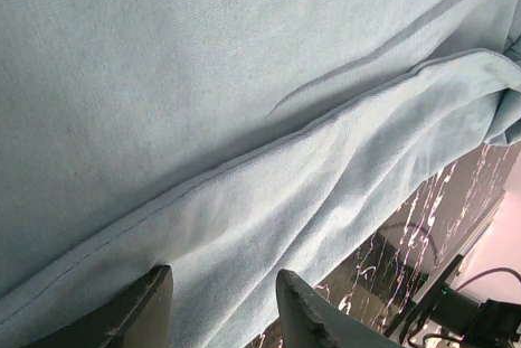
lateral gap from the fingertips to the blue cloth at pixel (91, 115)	1.3 inches left.
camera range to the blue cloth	4.2 inches.
